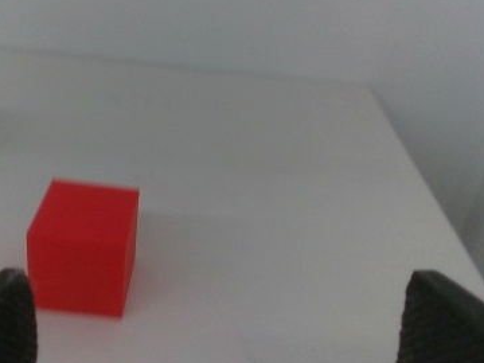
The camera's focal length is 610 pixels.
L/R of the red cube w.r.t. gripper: left
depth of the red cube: 31.5 centimetres
